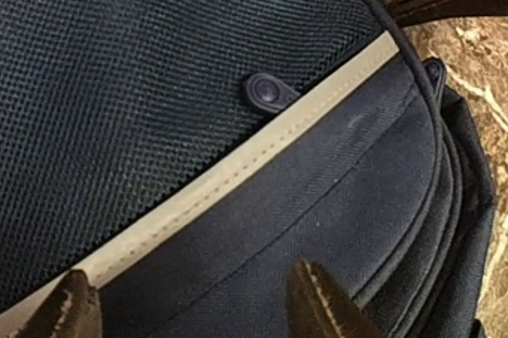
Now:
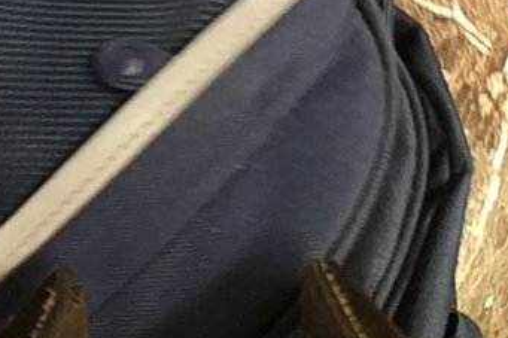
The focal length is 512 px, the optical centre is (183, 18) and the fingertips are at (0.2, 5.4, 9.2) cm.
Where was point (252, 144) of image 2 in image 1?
[346, 166]
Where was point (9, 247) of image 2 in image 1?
[168, 219]
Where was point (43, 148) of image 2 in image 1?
[199, 145]
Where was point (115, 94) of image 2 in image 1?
[256, 113]
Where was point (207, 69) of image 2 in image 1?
[323, 106]
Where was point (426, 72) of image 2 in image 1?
[465, 131]
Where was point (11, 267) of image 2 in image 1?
[164, 236]
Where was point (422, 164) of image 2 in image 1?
[457, 196]
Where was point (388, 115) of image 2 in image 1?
[436, 157]
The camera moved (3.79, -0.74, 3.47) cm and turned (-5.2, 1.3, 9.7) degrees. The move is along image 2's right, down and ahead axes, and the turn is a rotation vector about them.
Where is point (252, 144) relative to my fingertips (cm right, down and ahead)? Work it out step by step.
Match in image 1: (346, 166)
Lens distortion: too large to triangulate
Depth by eye: about 11.8 cm
Right of the camera = (x - centre x) * depth / focal length = (252 - 183) * 11.8 / 512 = 1.6 cm
Down from the camera = (y - centre y) * depth / focal length = (144 - 18) * 11.8 / 512 = 2.9 cm
Offset = (right, down, depth) - fingertips = (1.6, 2.9, 11.8) - (0.2, 5.4, 9.2) = (1.4, -2.5, 2.6) cm
Between the fingers? no
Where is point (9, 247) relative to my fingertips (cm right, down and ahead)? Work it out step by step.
Match in image 1: (168, 219)
Lens distortion: too large to triangulate
Depth by eye: about 10.4 cm
Right of the camera: about -4.0 cm
Down from the camera: about 5.2 cm
Offset = (right, down, depth) - fingertips = (-4.0, 5.2, 10.4) - (0.2, 5.4, 9.2) = (-4.2, -0.2, 1.2) cm
Between the fingers? maybe
